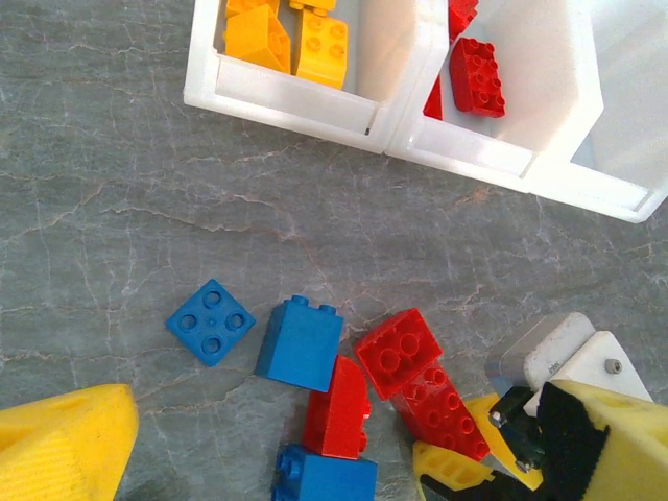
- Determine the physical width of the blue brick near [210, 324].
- Looks like 31 mm.
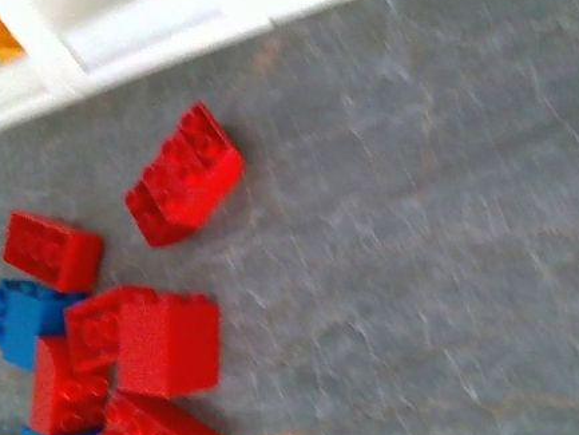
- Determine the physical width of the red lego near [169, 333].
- Looks like 42 mm.
